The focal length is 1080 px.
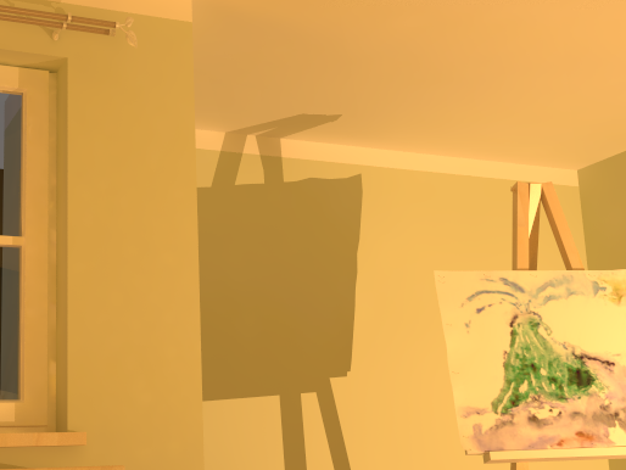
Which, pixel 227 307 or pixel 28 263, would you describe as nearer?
pixel 28 263

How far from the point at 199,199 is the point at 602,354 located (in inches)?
82.8

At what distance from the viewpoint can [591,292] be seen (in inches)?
170

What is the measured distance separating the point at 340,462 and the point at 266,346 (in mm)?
684

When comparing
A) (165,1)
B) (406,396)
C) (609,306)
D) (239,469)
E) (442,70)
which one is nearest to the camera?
(165,1)

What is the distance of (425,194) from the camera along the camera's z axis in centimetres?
596

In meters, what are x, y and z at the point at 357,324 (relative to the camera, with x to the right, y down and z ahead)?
(0.23, 0.46, 5.57)

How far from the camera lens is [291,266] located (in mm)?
5470

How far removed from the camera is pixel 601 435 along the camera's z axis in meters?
4.06

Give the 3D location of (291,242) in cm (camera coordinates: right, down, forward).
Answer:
(-11, 4, 550)

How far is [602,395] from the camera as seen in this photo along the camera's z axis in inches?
163

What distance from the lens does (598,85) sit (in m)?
5.09

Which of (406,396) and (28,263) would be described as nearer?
(28,263)

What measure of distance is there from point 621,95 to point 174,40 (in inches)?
95.0

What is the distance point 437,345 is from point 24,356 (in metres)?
2.81

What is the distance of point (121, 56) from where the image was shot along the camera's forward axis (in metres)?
3.74

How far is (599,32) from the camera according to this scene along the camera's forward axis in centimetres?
447

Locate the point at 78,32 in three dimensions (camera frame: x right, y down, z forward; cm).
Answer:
(-81, -70, 368)

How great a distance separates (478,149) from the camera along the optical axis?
5.98 meters

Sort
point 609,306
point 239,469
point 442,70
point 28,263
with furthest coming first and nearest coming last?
point 239,469 > point 442,70 > point 609,306 > point 28,263

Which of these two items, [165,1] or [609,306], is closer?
[165,1]

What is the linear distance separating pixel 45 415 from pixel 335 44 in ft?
6.33

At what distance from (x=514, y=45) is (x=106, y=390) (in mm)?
2271
